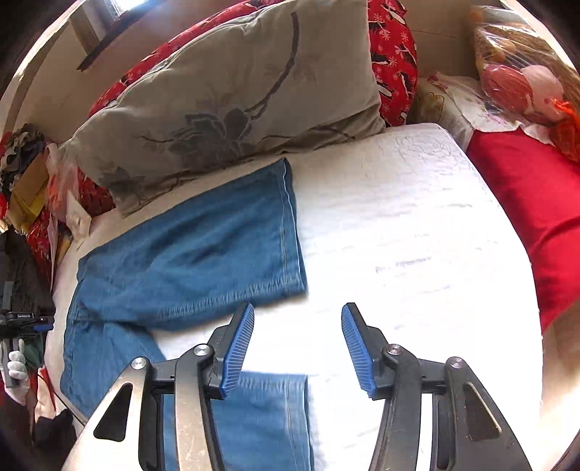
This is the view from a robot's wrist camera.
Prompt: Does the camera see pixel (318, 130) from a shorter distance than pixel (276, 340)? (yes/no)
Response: no

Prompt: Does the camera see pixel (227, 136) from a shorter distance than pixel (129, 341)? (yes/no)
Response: no

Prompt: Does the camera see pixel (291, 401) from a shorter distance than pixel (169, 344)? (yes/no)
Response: yes

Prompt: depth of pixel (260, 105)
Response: That's 281 mm.

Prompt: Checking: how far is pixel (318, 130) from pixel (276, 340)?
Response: My estimate is 319 mm.

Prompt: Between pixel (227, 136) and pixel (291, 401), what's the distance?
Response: About 378 mm.

